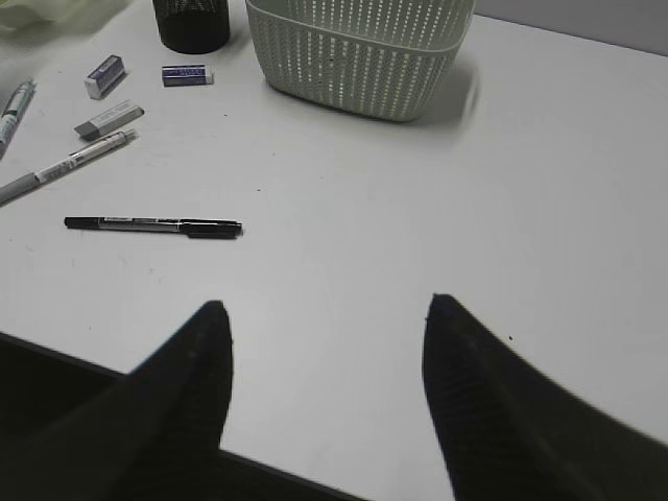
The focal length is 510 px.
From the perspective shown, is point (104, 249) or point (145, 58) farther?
point (145, 58)

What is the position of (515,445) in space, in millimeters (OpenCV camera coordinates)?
(25, 30, 71)

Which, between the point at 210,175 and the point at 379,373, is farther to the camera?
the point at 210,175

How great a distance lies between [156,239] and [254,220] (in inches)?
3.06

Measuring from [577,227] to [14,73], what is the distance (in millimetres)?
553

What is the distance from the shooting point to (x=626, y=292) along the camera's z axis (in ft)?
1.33

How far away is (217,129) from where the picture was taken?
0.49m

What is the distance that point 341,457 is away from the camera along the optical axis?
0.32 m

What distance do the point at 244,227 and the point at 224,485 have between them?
0.19 meters

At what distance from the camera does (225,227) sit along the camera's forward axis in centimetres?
40.8

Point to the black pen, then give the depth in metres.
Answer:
[153,223], 0.407 metres

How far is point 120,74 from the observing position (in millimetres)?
523

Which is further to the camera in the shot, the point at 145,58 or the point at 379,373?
the point at 145,58

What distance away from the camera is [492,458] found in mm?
81

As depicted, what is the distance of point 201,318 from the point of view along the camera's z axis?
0.10 metres

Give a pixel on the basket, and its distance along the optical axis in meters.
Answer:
(356, 53), 0.451 meters

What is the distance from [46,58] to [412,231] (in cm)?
41.5

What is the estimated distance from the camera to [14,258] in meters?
0.39

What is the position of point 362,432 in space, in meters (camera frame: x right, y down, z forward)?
(0.016, 0.128, 0.327)
